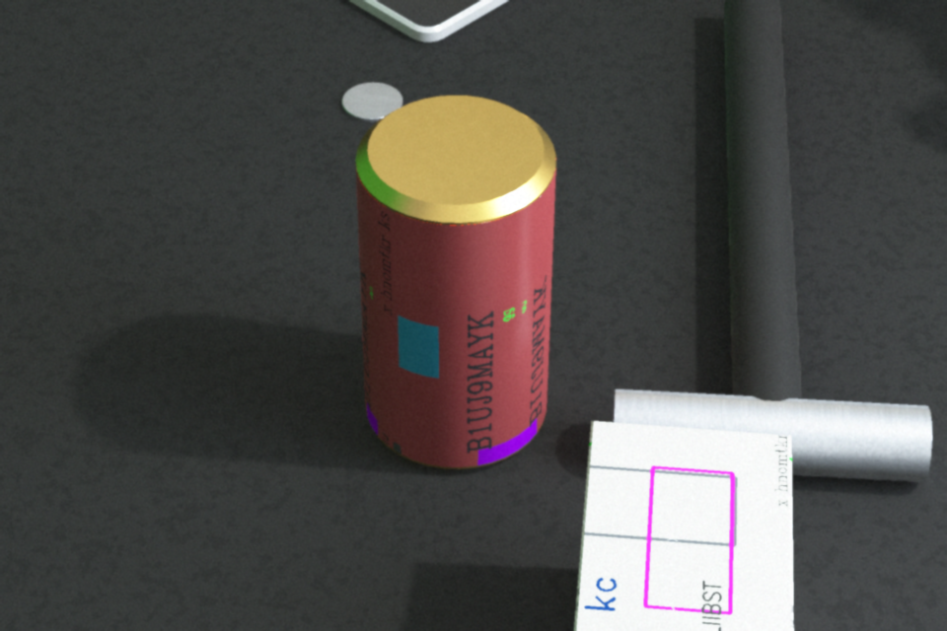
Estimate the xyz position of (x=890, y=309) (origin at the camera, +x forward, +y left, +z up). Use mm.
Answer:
(838, -161, 2)

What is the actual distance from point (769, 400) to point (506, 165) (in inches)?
5.32

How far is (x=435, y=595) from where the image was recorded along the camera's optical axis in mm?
732

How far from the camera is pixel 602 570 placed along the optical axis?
2.117 ft

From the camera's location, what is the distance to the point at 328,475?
2.533 feet

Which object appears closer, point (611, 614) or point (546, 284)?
point (611, 614)

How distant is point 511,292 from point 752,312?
121mm

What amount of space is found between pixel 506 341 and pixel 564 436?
67mm

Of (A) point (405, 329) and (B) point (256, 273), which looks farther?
(B) point (256, 273)

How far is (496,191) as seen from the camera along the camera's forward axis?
0.70m

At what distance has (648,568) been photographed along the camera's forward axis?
25.43 inches

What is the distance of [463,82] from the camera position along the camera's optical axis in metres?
0.94

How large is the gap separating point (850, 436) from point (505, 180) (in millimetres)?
157

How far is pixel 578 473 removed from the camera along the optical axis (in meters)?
0.77

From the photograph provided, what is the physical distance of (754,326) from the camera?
79.5 centimetres

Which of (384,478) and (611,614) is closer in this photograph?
(611,614)

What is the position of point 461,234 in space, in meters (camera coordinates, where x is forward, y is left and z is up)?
(0.695, 0.004, 0.026)
